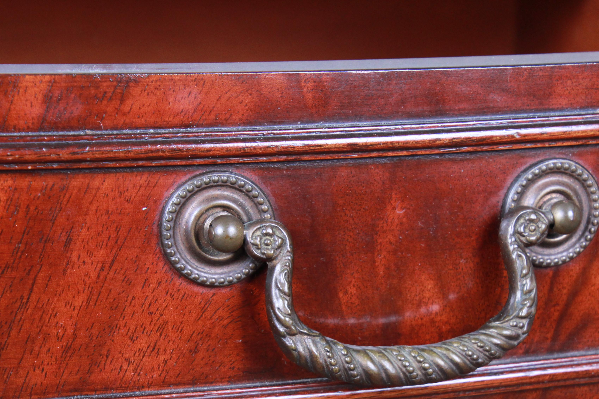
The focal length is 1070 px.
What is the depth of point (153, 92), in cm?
28.3
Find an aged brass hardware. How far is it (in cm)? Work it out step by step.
Location: (522, 239)
Endpoints: (175, 268), (588, 242)
Size in the image = sqrt((588 - 175)^2 + (268 - 242)^2) = 414 px
Actual size: about 11.4 cm
Depth = focal length * actual size / size in the image = 1070 * 11.4 / 414 = 29.5 cm
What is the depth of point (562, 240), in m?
0.312
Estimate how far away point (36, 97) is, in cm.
27.8
